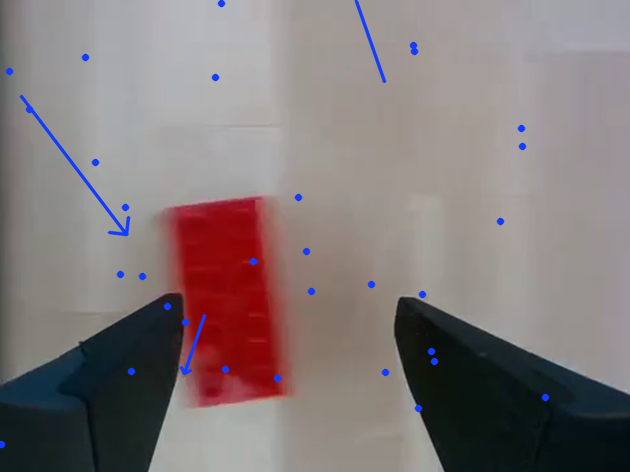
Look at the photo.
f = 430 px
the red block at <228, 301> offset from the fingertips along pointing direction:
20 millimeters
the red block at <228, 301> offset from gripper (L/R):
Left 18 millimeters
